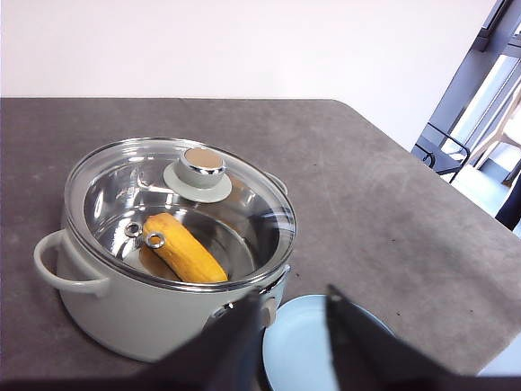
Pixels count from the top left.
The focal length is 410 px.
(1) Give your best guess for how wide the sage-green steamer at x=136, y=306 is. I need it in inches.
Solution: Something like 9.0 inches.
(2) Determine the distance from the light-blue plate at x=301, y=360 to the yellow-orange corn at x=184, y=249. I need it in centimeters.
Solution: Best guess: 19.1 centimeters.
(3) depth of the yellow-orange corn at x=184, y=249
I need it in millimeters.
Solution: 449 millimeters from the camera.
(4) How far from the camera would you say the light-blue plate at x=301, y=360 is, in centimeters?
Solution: Approximately 48.5 centimeters.
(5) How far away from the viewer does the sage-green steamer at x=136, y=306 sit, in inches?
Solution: Looks like 14.2 inches.
